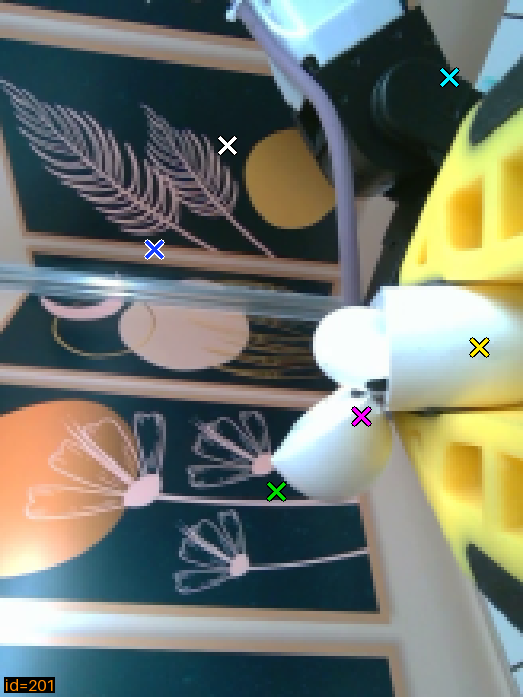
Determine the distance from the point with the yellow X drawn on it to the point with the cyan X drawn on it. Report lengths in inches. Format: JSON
{"answer_in": 7.1}
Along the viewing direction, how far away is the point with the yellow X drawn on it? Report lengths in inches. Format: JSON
{"answer_in": 2.5}
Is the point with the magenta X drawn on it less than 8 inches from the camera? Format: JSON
{"answer": true}
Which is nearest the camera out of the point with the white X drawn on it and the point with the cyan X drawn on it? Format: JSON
{"answer": "point with the cyan X drawn on it"}
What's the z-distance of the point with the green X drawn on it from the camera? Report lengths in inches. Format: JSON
{"answer_in": 23.6}
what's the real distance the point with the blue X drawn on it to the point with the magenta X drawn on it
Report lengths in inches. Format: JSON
{"answer_in": 32.6}
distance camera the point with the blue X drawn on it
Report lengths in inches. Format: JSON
{"answer_in": 33.4}
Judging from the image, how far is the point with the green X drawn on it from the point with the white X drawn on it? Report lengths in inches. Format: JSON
{"answer_in": 22.1}
